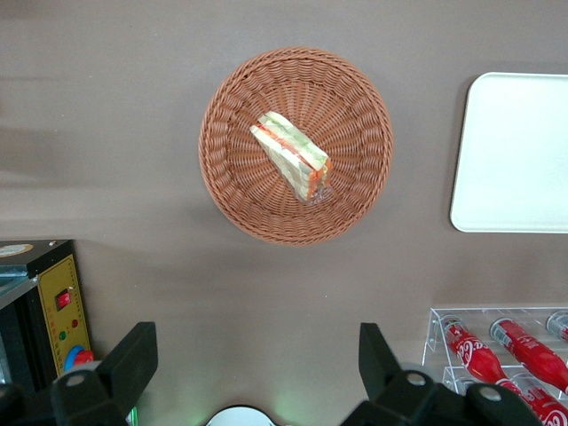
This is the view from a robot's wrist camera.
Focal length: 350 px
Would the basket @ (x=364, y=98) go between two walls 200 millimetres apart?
nope
